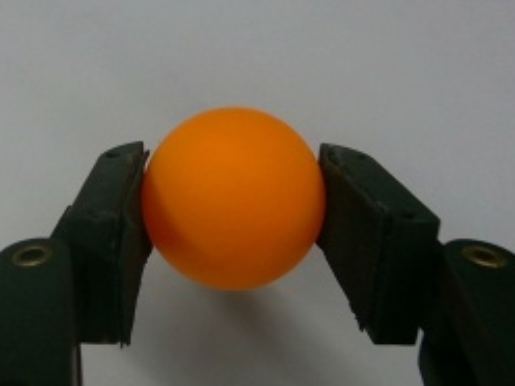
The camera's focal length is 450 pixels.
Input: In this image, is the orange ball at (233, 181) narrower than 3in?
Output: yes
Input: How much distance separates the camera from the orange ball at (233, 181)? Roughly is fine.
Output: The camera sees the orange ball at (233, 181) at a depth of 7cm.
